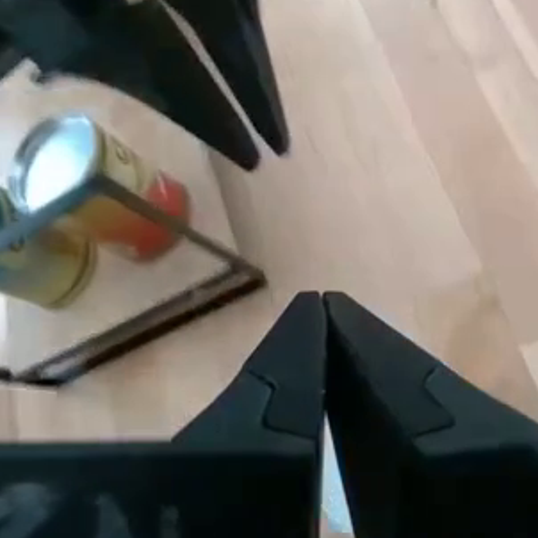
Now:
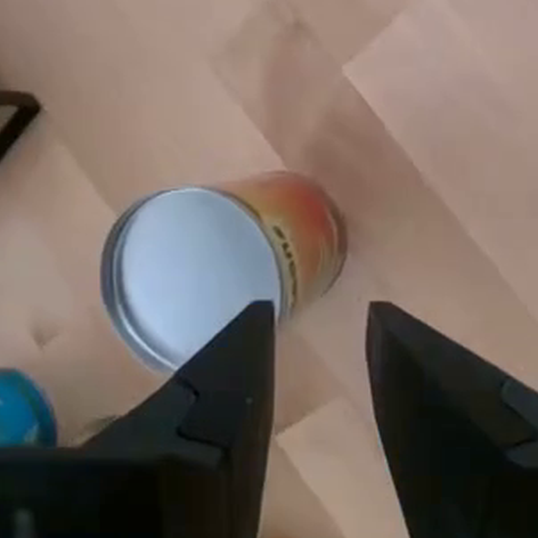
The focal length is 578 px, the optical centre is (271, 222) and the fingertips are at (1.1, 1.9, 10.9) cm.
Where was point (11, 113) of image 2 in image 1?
[245, 280]
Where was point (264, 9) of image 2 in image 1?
[469, 281]
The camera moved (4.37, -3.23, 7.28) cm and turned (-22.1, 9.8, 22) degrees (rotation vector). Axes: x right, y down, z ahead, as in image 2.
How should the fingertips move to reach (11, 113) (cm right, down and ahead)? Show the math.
Same point in image 1: (245, 280)
Lens distortion: small
Without the rotation = (245, 280) rotated by (22.1, -9.8, -22) degrees = (124, 82)
Shift in x = 124 − 11 = 113 px
Pixels from centre = 124 − 271 = -147 px
Depth = (focal length × move right − pixels from centre × move ahead) ÷ shift = (578 × 4.37 − (-147) × 7.28) ÷ 113 = (2525.86 − (-1070.16)) ÷ 113 = 3596.02 ÷ 113 = 31.8 cm
Right of the camera ≈ -14.5 cm
Down from the camera ≈ -6.1 cm
From the fingertips = (right, down, depth) − fingertips = (-14.5, -6.1, 31.8) − (1.1, 1.9, 10.9) = (-15.6, -8.0, 20.9) cm
Between the fingers? no
